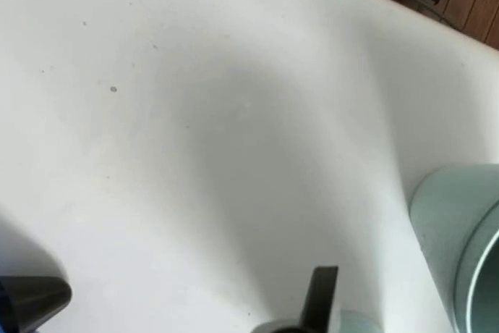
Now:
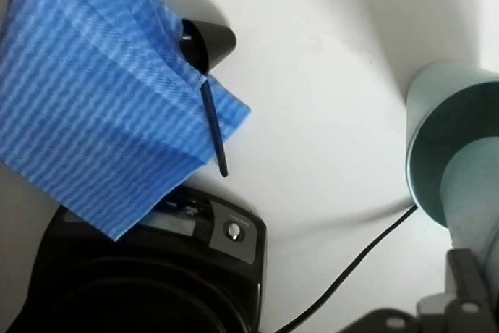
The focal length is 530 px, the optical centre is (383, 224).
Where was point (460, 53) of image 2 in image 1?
[361, 305]
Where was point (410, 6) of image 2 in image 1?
[298, 254]
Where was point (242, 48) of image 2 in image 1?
[81, 300]
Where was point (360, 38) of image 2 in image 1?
[236, 287]
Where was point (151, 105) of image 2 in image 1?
out of view
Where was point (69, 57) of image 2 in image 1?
out of view
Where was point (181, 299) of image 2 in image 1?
out of view
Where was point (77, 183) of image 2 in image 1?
out of view
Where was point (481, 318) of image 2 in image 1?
on the gripper
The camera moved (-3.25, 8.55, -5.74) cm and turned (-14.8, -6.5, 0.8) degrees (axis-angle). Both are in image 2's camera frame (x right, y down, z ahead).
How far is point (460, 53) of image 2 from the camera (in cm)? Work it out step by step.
In image 1: (361, 305)
Lens distortion: small
Corrected for the turn = (361, 305) rotated by (14.8, 6.5, -0.8) degrees = (422, 167)
Disparity in y = 167 - 53 = 114 px
Pixels from centre = 167 - 224 = -57 px
Depth = (focal length * move down - pixels from centre * move ahead) / disparity = (530 * 8.55 - (-57) * (-5.74)) / 114 = (4531.5 - 327.18) / 114 = 4204.32 / 114 = 36.9 cm
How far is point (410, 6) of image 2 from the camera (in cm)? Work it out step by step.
In image 1: (298, 254)
Lens distortion: small
Corrected for the turn = (298, 254) rotated by (14.8, 6.5, -0.8) degrees = (358, 117)
Disparity in y = 117 - 6 = 111 px
Pixels from centre = 117 - 224 = -107 px
Depth = (focal length * move down - pixels from centre * move ahead) / disparity = (530 * 8.55 - (-107) * (-5.74)) / 111 = (4531.5 - 614.18) / 111 = 3917.32 / 111 = 35.3 cm
